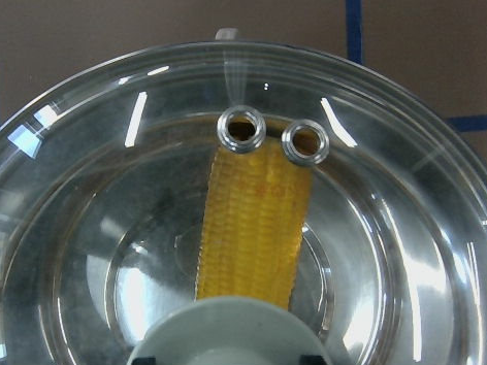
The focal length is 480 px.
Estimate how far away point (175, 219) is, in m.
0.28
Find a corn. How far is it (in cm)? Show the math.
Position in the image: (258, 193)
Opposite edges: (204, 214), (301, 228)
Size in the image = √((301 - 204)² + (228 - 214)²) = 98 px
Real size ≈ 4.8 cm
Depth = focal length × real size / size in the image = 480 × 4.8 / 98 = 23.5 cm
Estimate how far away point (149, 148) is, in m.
0.21
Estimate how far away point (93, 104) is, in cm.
18.3
